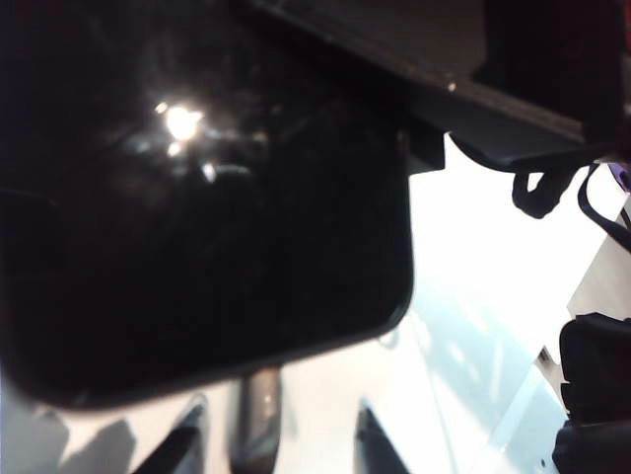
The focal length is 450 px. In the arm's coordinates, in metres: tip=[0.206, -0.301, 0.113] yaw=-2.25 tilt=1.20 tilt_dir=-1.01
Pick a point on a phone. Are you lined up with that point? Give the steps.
Phone: pixel (198, 197)
Where the gripper would land if lowered straight down: (126, 456)
Error right in the picture ≈ -0.036 m, after correcting for the viewing angle (in raw pixels, the point is right of the landing spot)
Error up in the picture ≈ 0.026 m
Picture right, in the arm's axes = (cos(yaw), sin(yaw)) = (cos(-2.25), sin(-2.25)) = (-0.628, -0.778)
Picture up, in the arm's axes = (-sin(yaw), cos(yaw)) = (0.778, -0.628)
Move = error right * picture right + error up * picture up = -0.036 * (-0.628, -0.778) + 0.026 * (0.778, -0.628) = (0.043, 0.012) m
New position = tip + move = (0.206, -0.301) + (0.043, 0.012) = (0.249, -0.289) m
Distance to move = sqrt(0.043^2 + 0.012^2) = 0.045 m
Lined up (within 0.02 m)? 0.045 >= 0.02, so no
